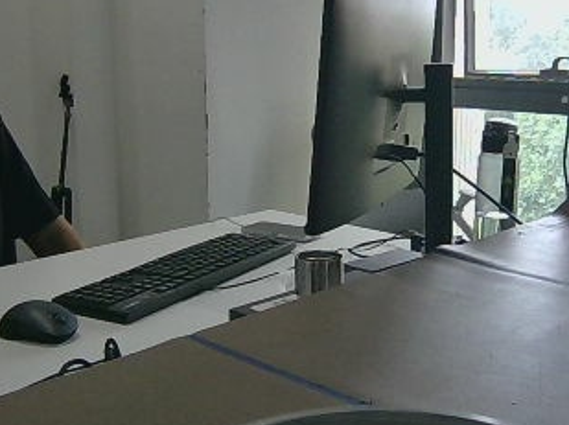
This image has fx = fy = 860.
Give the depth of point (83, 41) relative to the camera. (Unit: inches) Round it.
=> 100 in
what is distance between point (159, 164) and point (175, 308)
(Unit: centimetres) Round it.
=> 140 cm
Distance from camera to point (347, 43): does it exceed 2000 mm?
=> no
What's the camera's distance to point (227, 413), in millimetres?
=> 644 mm
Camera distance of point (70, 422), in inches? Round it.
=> 25 in
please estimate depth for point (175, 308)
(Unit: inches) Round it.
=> 47 in
